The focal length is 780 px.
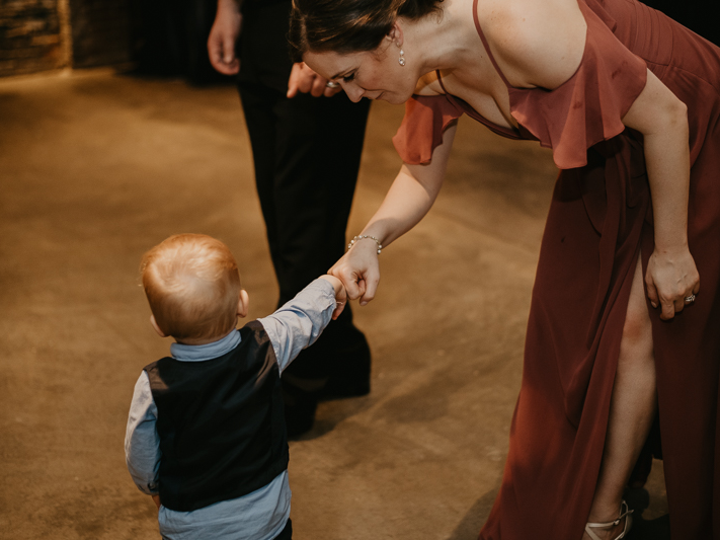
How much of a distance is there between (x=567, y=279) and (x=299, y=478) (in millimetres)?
957

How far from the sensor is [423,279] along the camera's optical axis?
3250mm

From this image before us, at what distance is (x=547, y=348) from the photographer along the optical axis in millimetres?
1762

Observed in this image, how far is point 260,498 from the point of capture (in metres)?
1.43

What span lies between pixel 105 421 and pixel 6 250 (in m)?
1.36

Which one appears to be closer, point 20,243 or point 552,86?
point 552,86

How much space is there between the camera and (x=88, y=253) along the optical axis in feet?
11.0

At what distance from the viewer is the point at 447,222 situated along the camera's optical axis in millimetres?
3757

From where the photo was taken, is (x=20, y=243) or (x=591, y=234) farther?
(x=20, y=243)

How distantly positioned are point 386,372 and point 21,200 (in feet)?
7.29

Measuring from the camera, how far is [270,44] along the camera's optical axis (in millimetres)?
2101

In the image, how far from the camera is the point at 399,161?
4.58m

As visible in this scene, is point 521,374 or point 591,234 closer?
point 591,234

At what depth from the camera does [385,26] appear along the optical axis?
1.41m

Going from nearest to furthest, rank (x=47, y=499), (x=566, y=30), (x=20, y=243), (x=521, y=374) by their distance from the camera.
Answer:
1. (x=566, y=30)
2. (x=47, y=499)
3. (x=521, y=374)
4. (x=20, y=243)

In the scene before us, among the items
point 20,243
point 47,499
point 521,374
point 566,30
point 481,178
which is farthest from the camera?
point 481,178

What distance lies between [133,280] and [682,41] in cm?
230

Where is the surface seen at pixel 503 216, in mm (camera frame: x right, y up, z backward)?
(711, 265, -3856)

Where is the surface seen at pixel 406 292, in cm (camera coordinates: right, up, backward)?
(19, -9, -315)

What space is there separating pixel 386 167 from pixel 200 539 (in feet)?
10.5

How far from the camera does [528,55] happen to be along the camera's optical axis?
1.37 metres

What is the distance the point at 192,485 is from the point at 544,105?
942mm

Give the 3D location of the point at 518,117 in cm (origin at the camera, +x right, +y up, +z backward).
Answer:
(30, 29, -147)
